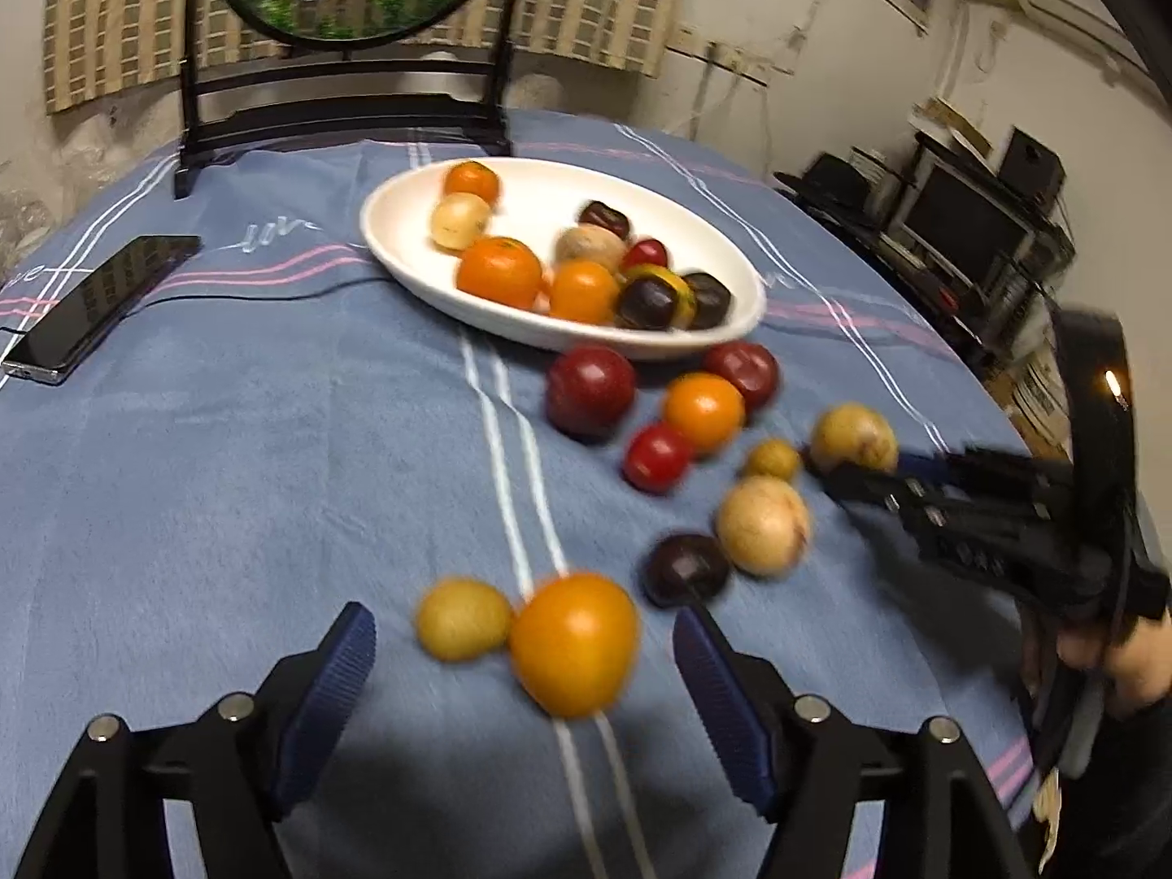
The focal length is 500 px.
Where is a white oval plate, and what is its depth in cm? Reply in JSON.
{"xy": [542, 197], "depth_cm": 35.4}
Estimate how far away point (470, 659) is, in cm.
13.7
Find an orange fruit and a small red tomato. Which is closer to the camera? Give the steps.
Orange fruit: pixel (573, 641), depth: about 12.0 cm
Small red tomato: pixel (660, 454), depth: about 18.4 cm
Depths: 12.0 < 18.4
Closer: orange fruit
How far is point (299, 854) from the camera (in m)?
0.095
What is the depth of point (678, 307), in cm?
21.1
